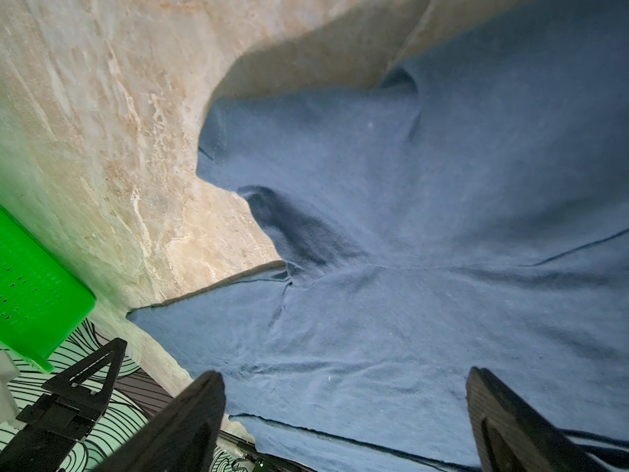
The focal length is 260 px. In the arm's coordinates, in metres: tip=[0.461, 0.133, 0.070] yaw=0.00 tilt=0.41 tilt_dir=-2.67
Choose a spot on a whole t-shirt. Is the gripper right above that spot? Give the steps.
Whole t-shirt: at (481, 205)
Spot straight below the gripper: (382, 268)
Offset right in the image: about 0.033 m
Offset up in the image: about 0.048 m
Image right, in the arm's axes = (cos(yaw), sin(yaw)) = (cos(0.00), sin(0.00)) = (1.000, 0.000)
Image up, in the arm's axes = (-sin(yaw), cos(yaw)) = (0.000, 1.000)
Move = offset right * image right + offset up * image up = 0.033 * (1.000, 0.000) + 0.048 * (0.000, 1.000) = (0.033, 0.048) m
Target = tip + move = (0.461, 0.133) + (0.033, 0.048) = (0.494, 0.181) m
Distance to move = sqrt(0.033^2 + 0.048^2) = 0.058 m
Lined up (within 0.02 m)? 0.058 >= 0.02, so no
